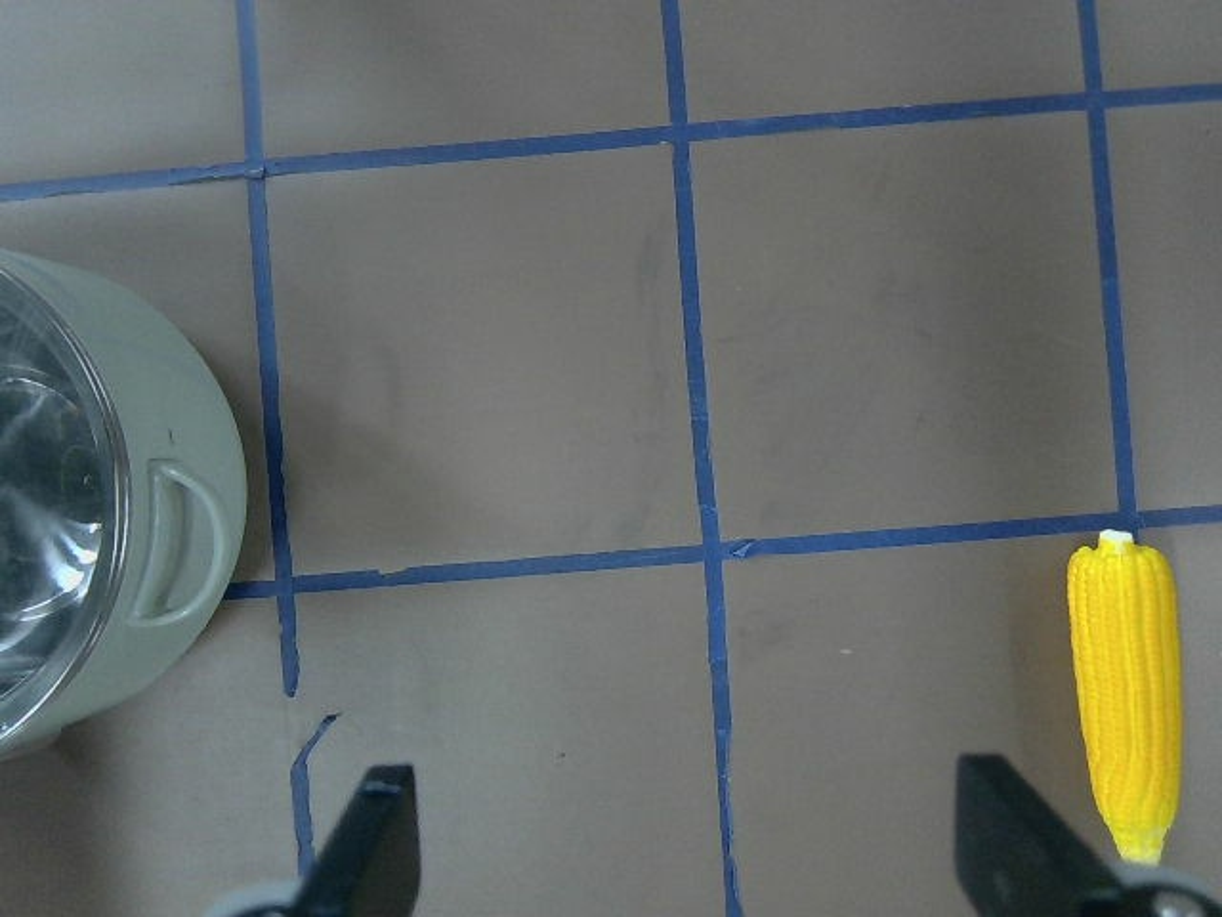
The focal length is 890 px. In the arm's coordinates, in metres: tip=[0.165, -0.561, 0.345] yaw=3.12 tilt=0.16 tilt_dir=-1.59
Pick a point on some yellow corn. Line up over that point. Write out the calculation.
Yellow corn: at (1125, 698)
Spot straight below the gripper: (643, 595)
Error right in the image ≈ 0.251 m
Error up in the image ≈ -0.057 m
Image right, in the arm's axes = (cos(yaw), sin(yaw)) = (cos(3.12), sin(3.12)) = (-1.000, 0.022)
Image up, in the arm's axes = (-sin(yaw), cos(yaw)) = (-0.022, -1.000)
Move = error right × image right + error up × image up = 0.251 × (-1.000, 0.022) + (-0.057) × (-0.022, -1.000) = (-0.250, 0.063) m
Goal = tip + move = (0.165, -0.561) + (-0.250, 0.063) = (-0.085, -0.498) m
Distance to move = √((-0.250)² + 0.063²) = 0.258 m
Lined up before the move (within 0.02 m)? 0.258 ≥ 0.02, so no
